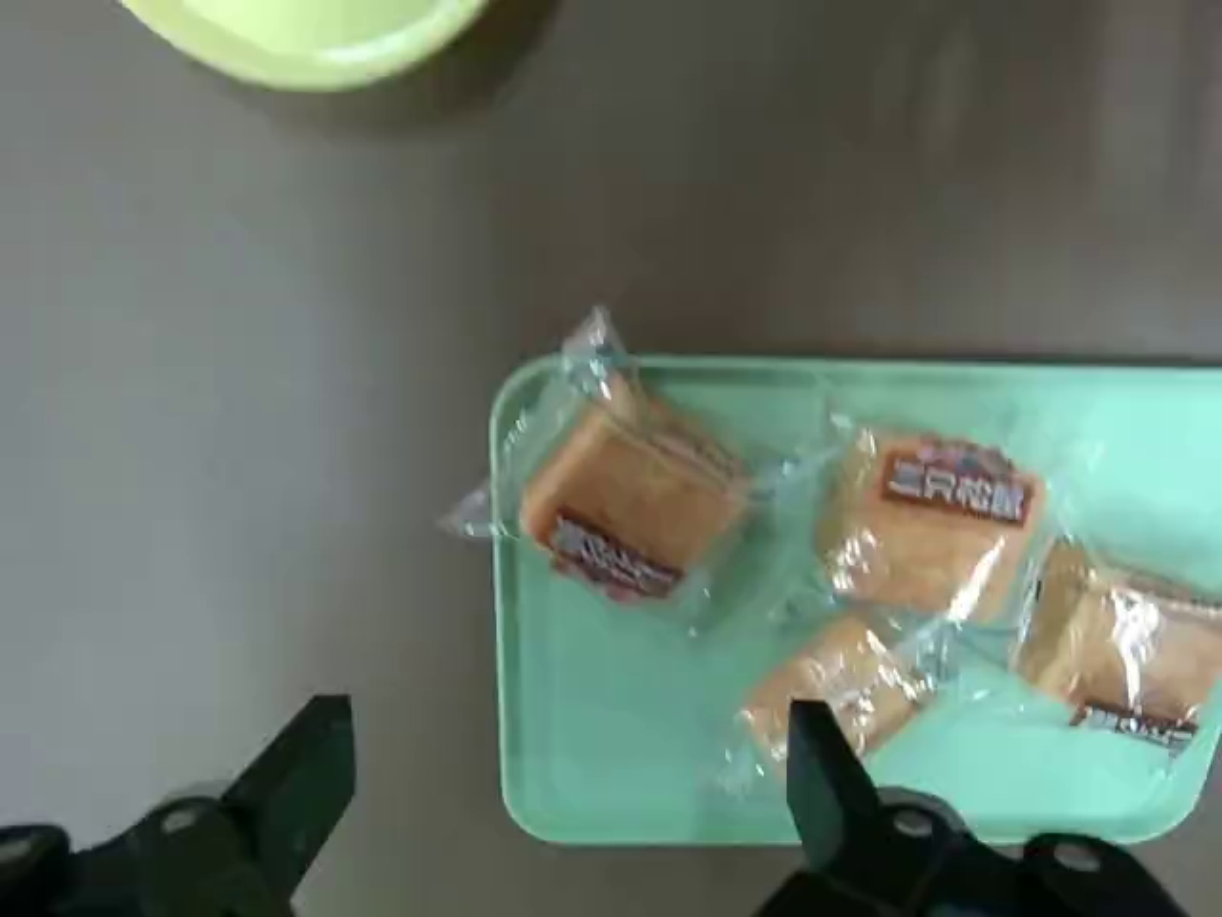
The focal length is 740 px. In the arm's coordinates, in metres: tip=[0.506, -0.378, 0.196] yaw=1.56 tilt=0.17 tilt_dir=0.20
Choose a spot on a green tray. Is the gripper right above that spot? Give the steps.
Green tray: at (617, 705)
Spot straight below the gripper: (586, 487)
Gap right in the picture ≈ 0.012 m
Gap up in the picture ≈ -0.133 m
Picture right, in the arm's axes = (cos(yaw), sin(yaw)) = (cos(1.56), sin(1.56)) = (0.011, 1.000)
Picture up, in the arm's axes = (-sin(yaw), cos(yaw)) = (-1.000, 0.011)
Move = gap right * picture right + gap up * picture up = 0.012 * (0.011, 1.000) + (-0.133) * (-1.000, 0.011) = (0.133, 0.011) m
New position = tip + move = (0.506, -0.378) + (0.133, 0.011) = (0.639, -0.367) m
Distance to move = sqrt(0.133^2 + 0.011^2) = 0.133 m
Lined up (within 0.02 m)? 0.133 >= 0.02, so no
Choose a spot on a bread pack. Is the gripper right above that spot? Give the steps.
Bread pack: at (930, 520)
Spot straight below the gripper: (586, 487)
Gap right in the picture ≈ 0.145 m
Gap up in the picture ≈ -0.020 m
Picture right, in the arm's axes = (cos(yaw), sin(yaw)) = (cos(1.56), sin(1.56)) = (0.011, 1.000)
Picture up, in the arm's axes = (-sin(yaw), cos(yaw)) = (-1.000, 0.011)
Move = gap right * picture right + gap up * picture up = 0.145 * (0.011, 1.000) + (-0.020) * (-1.000, 0.011) = (0.022, 0.145) m
New position = tip + move = (0.506, -0.378) + (0.022, 0.145) = (0.528, -0.233) m
Distance to move = sqrt(0.022^2 + 0.145^2) = 0.147 m
Lined up (within 0.02 m)? 0.147 >= 0.02, so no
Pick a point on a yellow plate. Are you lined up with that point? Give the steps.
Yellow plate: at (273, 42)
Spot straight below the gripper: (586, 487)
Gap right in the picture ≈ -0.119 m
Gap up in the picture ≈ 0.170 m
Picture right, in the arm's axes = (cos(yaw), sin(yaw)) = (cos(1.56), sin(1.56)) = (0.011, 1.000)
Picture up, in the arm's axes = (-sin(yaw), cos(yaw)) = (-1.000, 0.011)
Move = gap right * picture right + gap up * picture up = -0.119 * (0.011, 1.000) + 0.170 * (-1.000, 0.011) = (-0.171, -0.117) m
New position = tip + move = (0.506, -0.378) + (-0.171, -0.117) = (0.335, -0.495) m
Distance to move = sqrt((-0.171)^2 + (-0.117)^2) = 0.207 m
Lined up (within 0.02 m)? 0.207 >= 0.02, so no
